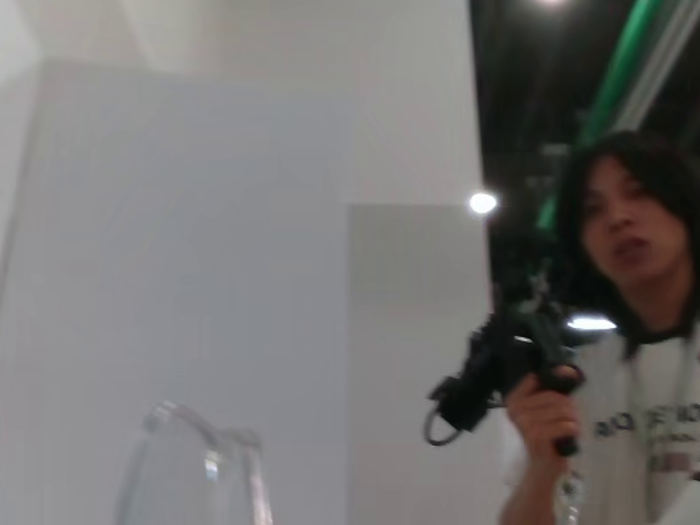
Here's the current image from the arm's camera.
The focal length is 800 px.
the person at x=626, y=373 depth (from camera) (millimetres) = 1091
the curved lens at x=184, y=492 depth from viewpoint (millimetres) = 824
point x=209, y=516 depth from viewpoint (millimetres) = 815
